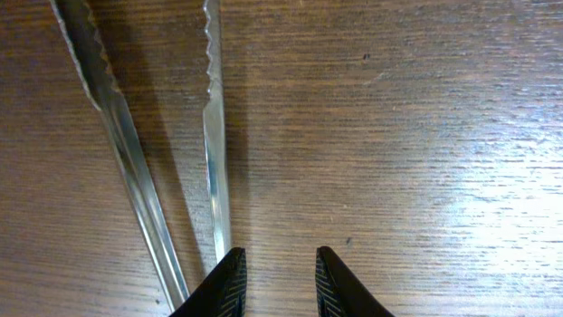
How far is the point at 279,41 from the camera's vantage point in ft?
0.284

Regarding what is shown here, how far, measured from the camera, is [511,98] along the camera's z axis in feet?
0.290

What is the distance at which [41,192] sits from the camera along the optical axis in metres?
0.123

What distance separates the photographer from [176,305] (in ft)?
0.487

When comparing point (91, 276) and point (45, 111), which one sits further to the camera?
point (91, 276)

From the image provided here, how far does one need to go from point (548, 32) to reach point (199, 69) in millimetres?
100

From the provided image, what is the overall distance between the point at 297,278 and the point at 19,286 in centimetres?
15.0

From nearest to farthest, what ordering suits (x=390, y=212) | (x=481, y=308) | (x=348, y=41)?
(x=348, y=41) < (x=390, y=212) < (x=481, y=308)

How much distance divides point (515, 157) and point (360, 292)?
76 mm

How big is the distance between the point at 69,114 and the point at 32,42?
0.024 meters

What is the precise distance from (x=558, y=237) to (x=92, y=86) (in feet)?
0.588

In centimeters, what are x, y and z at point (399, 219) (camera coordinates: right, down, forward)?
(4.6, 2.4, 11.4)

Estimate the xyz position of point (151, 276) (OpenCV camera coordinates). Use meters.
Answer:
(-0.063, 0.058, 0.143)

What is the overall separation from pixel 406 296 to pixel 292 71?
0.115 metres

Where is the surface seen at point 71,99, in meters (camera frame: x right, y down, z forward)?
(-0.073, -0.021, 0.102)

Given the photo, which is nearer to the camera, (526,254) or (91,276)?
(526,254)

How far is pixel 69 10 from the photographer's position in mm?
87

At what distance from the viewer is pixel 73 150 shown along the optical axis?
0.367ft

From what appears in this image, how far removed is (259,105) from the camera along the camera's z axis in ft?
0.317

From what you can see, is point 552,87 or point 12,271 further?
point 12,271

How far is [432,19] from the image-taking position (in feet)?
0.264

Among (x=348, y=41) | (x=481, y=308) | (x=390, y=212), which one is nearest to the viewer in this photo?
(x=348, y=41)

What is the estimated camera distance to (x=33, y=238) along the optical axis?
138mm
